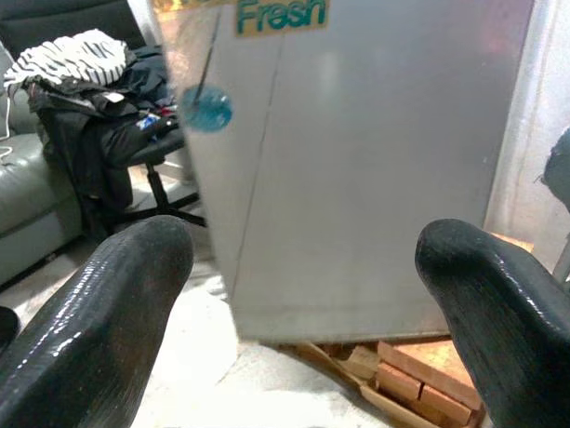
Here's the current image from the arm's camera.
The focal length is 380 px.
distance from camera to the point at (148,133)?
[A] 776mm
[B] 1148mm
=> B
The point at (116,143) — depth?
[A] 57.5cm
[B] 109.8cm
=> B
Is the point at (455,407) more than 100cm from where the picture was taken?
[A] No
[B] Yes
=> A
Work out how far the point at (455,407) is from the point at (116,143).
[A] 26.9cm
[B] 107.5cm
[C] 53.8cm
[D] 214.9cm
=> B
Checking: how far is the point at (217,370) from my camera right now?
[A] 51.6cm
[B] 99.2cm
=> B
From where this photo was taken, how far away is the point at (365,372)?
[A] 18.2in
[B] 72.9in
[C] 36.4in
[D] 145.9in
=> C
